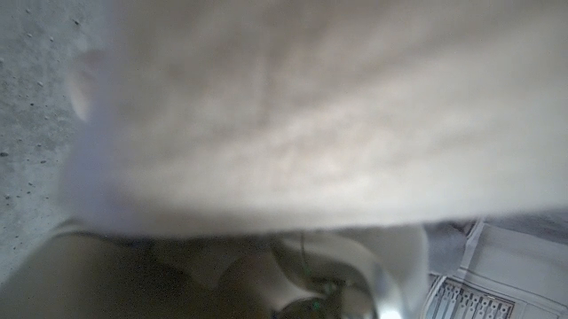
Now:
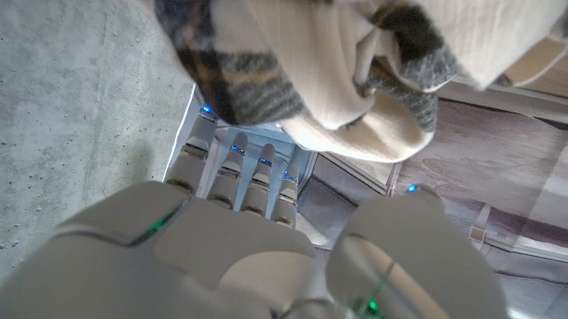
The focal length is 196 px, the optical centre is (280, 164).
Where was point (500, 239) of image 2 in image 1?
out of view
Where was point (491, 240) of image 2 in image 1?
out of view
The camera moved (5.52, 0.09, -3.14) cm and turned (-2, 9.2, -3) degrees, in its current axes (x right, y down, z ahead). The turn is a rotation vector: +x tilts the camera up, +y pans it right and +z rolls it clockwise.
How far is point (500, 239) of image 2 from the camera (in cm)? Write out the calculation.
Match in image 1: out of view, so can't triangulate
Depth ~ 38.9 cm
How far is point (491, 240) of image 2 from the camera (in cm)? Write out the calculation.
Match in image 1: out of view, so can't triangulate
Depth ~ 39.2 cm
